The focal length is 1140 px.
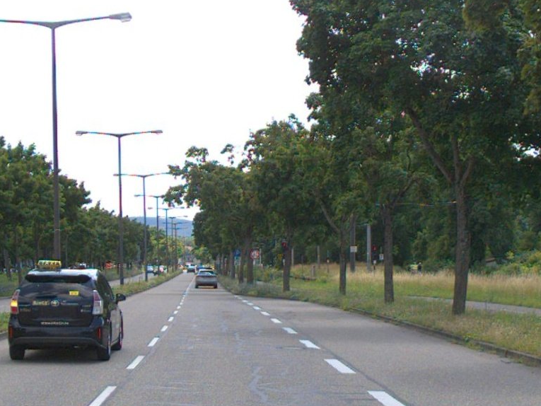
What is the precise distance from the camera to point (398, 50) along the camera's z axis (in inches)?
1462

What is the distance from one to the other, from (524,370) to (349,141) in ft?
84.3

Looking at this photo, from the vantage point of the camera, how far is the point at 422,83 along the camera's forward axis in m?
34.9

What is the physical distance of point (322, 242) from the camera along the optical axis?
67.2 meters

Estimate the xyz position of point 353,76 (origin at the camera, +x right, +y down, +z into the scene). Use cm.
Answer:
(240, -347, 3337)

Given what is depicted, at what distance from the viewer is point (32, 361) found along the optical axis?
1946cm

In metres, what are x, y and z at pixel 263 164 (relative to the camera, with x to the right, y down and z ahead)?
(-0.42, -2.10, 66.64)

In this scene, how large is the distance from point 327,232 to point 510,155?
35.9 metres

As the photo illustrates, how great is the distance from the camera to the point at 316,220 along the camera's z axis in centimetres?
6758

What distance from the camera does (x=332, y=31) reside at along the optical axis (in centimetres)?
3590

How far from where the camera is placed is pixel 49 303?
18573 millimetres

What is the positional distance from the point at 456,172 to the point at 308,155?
21938 mm

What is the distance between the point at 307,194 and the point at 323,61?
31.6m

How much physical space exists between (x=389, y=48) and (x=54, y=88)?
47.9ft

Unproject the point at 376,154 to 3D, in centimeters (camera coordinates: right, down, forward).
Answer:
(444, -193, 4810)

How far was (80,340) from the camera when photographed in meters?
18.6

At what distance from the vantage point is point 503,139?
3209 cm

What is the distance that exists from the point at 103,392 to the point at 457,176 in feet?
68.7
